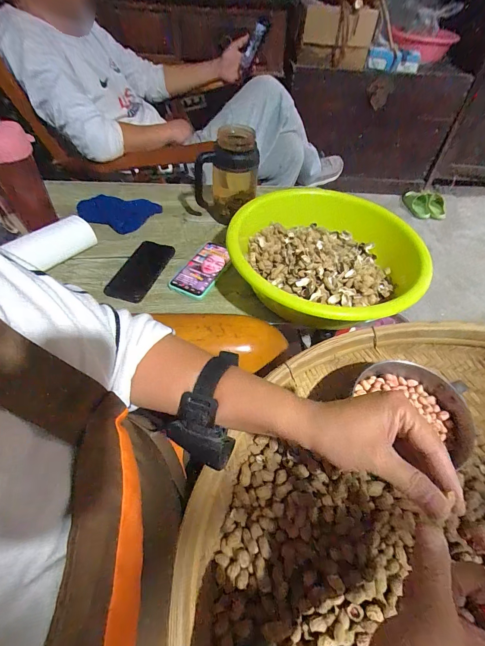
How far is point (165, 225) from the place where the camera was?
715mm

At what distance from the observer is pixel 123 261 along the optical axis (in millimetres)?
627

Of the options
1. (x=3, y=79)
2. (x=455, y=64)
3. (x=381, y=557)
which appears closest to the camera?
(x=381, y=557)

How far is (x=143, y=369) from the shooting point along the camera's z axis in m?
0.30

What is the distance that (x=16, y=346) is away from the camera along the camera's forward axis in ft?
0.60

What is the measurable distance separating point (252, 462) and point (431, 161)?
2.17 meters

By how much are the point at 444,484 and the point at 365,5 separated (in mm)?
1908

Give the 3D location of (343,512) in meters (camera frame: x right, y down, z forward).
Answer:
(0.115, 0.216, 0.352)

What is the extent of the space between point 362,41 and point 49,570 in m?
2.00

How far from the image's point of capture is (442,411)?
383mm

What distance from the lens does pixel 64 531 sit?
0.17 meters

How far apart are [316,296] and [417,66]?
1830 millimetres

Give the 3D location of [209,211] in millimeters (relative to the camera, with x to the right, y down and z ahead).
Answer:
(-81, -278, 766)

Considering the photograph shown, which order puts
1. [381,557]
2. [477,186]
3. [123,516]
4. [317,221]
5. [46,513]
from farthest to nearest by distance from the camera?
[477,186]
[317,221]
[381,557]
[123,516]
[46,513]

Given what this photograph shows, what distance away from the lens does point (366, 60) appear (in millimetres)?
1455

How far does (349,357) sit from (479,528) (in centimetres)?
23.6

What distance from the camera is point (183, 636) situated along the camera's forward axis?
28.2 cm

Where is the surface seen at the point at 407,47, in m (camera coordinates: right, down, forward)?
(0.809, -1.351, 1.512)

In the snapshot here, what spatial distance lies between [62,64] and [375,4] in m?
1.40

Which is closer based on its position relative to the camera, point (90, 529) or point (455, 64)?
point (90, 529)

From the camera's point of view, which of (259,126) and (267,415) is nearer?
(267,415)

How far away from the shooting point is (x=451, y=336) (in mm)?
380
